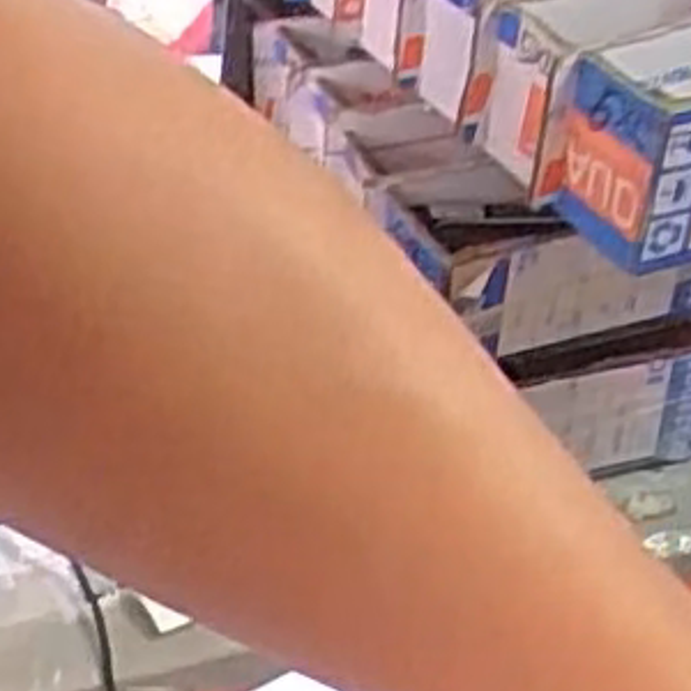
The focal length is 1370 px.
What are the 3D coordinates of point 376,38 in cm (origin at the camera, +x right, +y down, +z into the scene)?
(1.6, -16.1, 74.3)

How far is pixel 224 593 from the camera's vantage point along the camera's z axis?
23.3 cm

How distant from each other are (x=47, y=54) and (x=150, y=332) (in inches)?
1.77

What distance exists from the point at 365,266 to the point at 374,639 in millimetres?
62

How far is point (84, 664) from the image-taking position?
62.0 centimetres

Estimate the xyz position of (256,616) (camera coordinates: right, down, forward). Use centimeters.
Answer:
(-1.5, 4.7, 23.6)

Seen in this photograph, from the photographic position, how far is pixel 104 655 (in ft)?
2.043

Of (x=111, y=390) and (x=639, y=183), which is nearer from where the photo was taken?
(x=111, y=390)

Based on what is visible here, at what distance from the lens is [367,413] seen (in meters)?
0.218

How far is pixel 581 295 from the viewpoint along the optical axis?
653 millimetres

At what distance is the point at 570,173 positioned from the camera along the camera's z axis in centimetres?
59.1

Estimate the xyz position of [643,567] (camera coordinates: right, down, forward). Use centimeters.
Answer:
(5.2, 3.9, 23.8)

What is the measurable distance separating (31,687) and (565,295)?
0.306 meters

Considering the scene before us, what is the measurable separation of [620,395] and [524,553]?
473 millimetres

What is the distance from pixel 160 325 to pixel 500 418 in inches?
2.44

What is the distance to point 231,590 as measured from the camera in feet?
0.761

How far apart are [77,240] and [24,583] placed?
19.01 inches

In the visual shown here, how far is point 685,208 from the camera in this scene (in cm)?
56.4

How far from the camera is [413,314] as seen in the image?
231mm

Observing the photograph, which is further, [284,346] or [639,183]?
[639,183]
